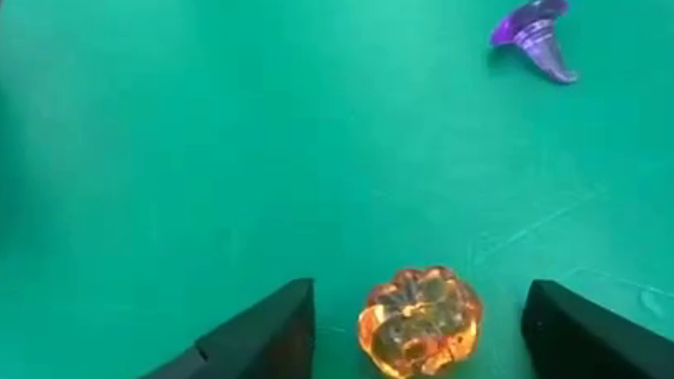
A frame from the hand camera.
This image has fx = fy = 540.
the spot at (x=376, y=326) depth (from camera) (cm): 9.7
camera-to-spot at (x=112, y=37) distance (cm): 16.4
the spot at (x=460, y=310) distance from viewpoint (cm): 9.6
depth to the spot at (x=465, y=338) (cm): 9.5
